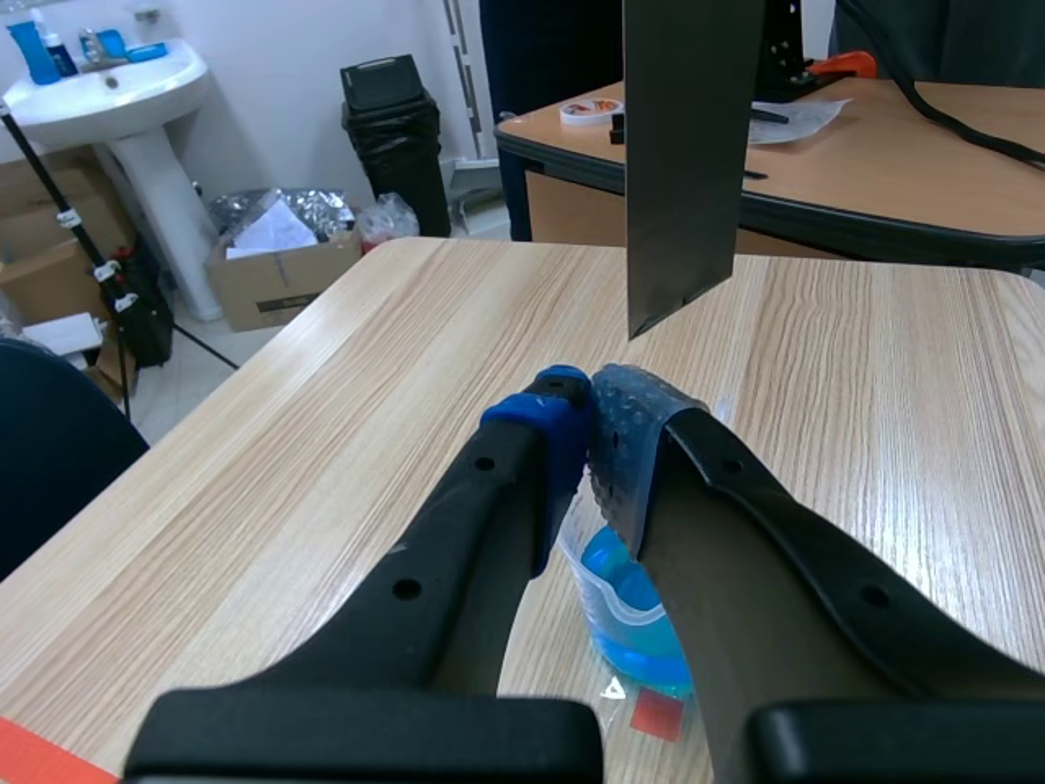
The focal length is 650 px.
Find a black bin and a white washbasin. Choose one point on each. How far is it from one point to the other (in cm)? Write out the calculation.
Black bin: at (392, 115), depth: about 208.7 cm
White washbasin: at (108, 90), depth: about 186.6 cm
Gap in the image plane: about 79.0 cm
Depth gap = 208.7 - 186.6 = 22.1 cm
Total distance = sqrt(gap in the image plane^2 + depth gap^2) = sqrt(79.0^2 + 22.1^2) = 82.0 cm
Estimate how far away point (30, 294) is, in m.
1.810
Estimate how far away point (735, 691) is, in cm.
8.5
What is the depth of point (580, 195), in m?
0.835
